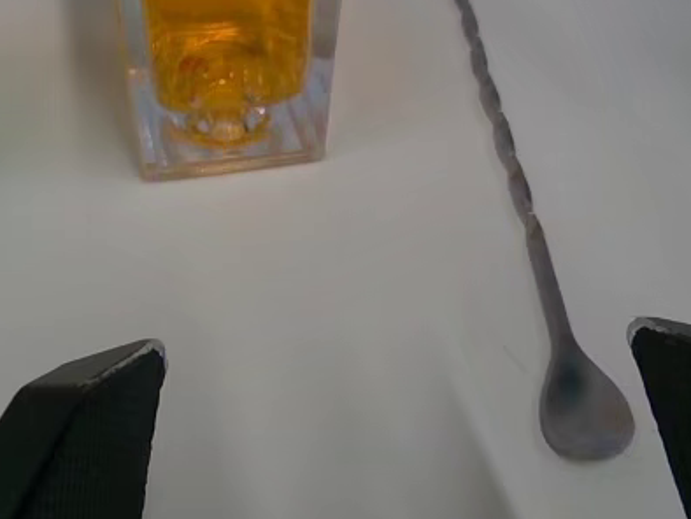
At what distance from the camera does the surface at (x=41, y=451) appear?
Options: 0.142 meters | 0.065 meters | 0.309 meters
0.065 meters
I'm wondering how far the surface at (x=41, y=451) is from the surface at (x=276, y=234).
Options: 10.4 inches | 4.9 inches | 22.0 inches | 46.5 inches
4.9 inches
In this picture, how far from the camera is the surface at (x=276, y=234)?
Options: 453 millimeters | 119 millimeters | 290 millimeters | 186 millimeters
186 millimeters
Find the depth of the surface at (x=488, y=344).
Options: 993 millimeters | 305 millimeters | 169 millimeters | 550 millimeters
169 millimeters
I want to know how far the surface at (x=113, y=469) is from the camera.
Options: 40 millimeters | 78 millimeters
78 millimeters
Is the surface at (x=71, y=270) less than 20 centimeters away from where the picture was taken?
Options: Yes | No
Yes
